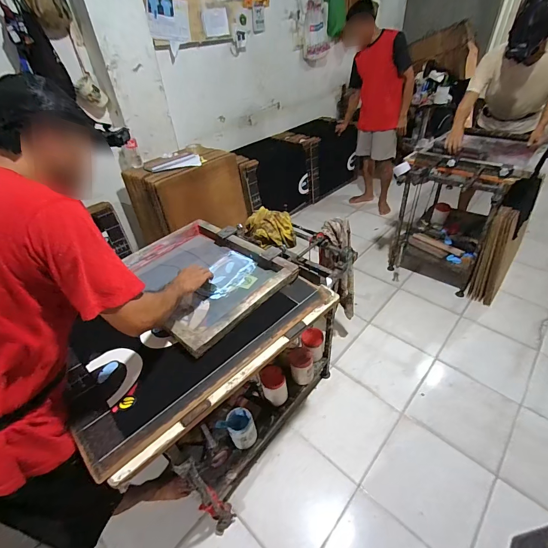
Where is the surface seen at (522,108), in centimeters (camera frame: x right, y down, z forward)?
(170.5, -113.3, 215.4)

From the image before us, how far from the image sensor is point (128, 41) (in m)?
1.753

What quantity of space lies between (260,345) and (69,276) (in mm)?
537

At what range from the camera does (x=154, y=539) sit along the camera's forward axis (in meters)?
1.192

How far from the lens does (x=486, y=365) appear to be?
5.789ft

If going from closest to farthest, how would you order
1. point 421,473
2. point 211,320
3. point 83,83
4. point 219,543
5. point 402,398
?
point 211,320
point 219,543
point 421,473
point 402,398
point 83,83

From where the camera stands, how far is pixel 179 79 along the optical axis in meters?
2.242

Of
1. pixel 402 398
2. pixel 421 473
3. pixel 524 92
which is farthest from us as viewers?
pixel 524 92

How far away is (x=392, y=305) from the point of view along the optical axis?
210.3cm

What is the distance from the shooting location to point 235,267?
122.8 centimetres

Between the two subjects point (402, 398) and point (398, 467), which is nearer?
point (398, 467)

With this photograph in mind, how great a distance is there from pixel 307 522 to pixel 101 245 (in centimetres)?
128.4

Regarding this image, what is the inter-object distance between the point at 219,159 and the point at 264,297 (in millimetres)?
1413

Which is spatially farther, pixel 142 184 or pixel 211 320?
pixel 142 184

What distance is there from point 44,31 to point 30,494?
1943 millimetres

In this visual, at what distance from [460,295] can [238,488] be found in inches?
70.14

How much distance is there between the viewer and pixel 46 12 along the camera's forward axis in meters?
1.504

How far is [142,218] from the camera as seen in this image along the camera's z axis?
2.171 meters

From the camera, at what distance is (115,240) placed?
2.220 m

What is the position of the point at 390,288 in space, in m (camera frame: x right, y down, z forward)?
(0.824, 0.105, 2.225)

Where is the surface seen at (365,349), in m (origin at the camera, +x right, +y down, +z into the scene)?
(0.532, 0.439, 1.829)

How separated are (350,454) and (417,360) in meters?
0.650

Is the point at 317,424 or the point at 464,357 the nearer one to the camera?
the point at 317,424
